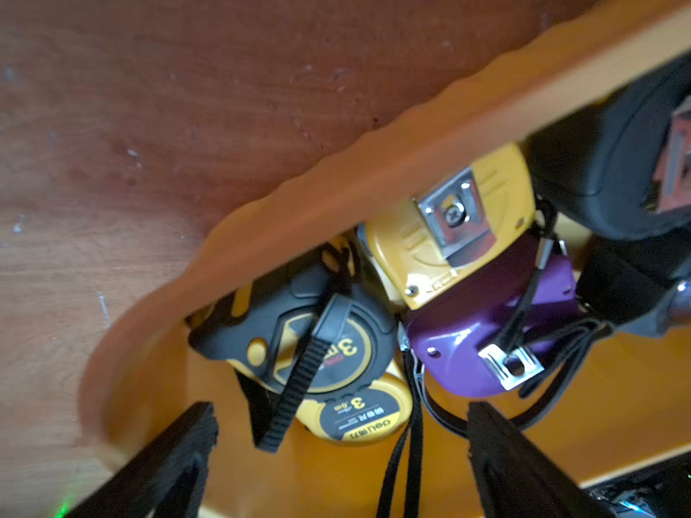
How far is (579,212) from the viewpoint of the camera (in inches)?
4.00

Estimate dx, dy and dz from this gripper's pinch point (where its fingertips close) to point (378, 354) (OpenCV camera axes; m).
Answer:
(0.016, -0.017, 0.007)

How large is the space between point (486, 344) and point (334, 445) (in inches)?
3.42

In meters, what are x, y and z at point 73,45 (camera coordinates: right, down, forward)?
(-0.080, -0.058, 0.080)

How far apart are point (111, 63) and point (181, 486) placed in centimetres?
11.9

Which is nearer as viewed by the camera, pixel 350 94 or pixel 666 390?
pixel 350 94

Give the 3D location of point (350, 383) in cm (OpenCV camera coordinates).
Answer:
(0.2, 4.3, 10.9)

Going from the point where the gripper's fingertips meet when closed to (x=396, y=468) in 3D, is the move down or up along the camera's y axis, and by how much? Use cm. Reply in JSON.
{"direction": "down", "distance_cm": 4.2}

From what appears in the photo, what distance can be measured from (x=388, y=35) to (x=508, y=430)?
0.362 feet

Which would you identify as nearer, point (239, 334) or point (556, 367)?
point (239, 334)

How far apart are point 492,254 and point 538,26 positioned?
0.239 ft

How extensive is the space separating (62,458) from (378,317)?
22.8cm

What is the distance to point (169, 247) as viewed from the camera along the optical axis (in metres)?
0.116

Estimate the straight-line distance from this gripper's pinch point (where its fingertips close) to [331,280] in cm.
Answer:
4.2

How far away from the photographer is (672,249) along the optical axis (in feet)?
0.372

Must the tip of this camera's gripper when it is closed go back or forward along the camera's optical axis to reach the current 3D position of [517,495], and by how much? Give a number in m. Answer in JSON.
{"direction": "back", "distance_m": 0.028}

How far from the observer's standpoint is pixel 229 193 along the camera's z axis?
0.109 metres

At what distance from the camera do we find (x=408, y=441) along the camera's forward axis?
14.7 cm

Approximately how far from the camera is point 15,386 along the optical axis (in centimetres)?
14.1

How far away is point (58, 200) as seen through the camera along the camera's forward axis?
10.0 cm

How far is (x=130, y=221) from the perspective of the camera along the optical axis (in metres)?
0.108

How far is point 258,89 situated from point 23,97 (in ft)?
0.235

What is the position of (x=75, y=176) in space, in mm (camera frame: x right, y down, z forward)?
(-95, -27, 97)

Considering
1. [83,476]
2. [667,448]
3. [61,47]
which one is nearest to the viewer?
[61,47]

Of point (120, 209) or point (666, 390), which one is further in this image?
point (666, 390)

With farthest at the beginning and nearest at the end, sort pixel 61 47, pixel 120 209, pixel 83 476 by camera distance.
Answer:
pixel 83 476, pixel 120 209, pixel 61 47

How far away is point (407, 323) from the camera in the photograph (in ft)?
0.419
